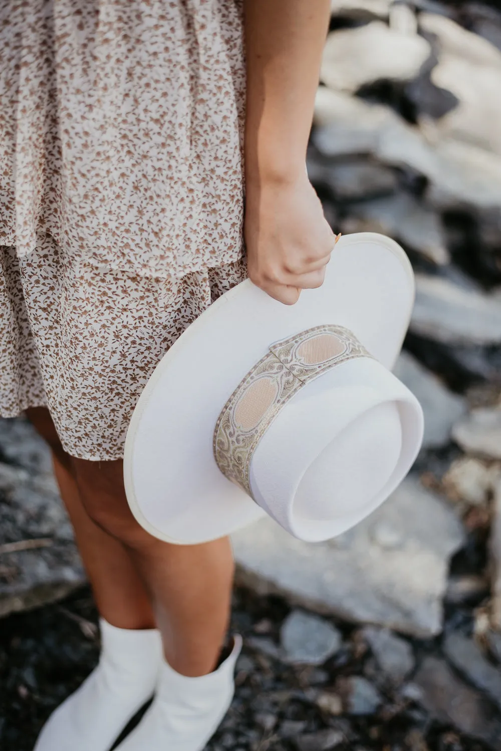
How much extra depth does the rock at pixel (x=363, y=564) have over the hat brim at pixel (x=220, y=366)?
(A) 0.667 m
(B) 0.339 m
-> A
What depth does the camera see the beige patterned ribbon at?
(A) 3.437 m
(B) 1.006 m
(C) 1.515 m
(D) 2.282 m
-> B
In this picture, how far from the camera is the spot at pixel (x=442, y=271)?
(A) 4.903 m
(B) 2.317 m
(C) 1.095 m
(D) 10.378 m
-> B
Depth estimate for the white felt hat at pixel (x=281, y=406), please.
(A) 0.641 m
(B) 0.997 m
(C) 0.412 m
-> B
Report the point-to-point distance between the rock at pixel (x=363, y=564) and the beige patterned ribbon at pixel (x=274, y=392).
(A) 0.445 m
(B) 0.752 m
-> B
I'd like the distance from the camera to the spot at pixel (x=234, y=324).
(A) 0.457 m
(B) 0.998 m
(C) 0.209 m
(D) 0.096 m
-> B
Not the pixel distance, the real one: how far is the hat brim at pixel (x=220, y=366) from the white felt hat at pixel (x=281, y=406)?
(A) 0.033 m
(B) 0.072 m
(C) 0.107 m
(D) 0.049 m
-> B
